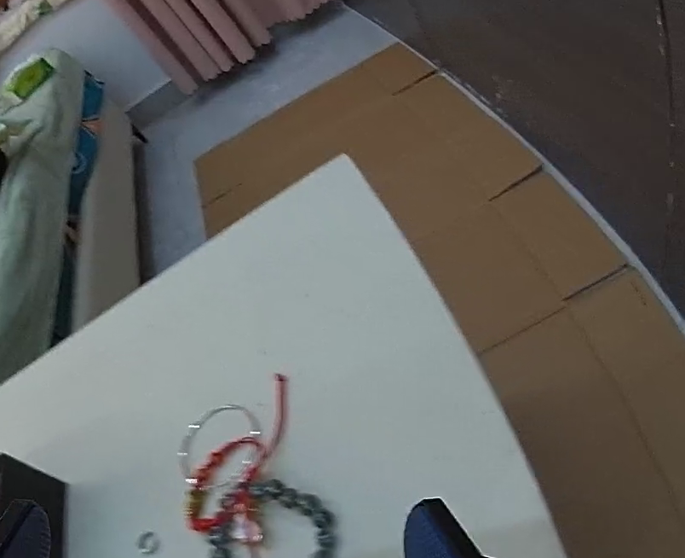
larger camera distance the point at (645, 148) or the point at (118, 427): the point at (645, 148)
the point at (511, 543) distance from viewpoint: 18.4 cm
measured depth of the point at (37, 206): 79.7 cm
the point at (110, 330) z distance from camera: 38.5 cm
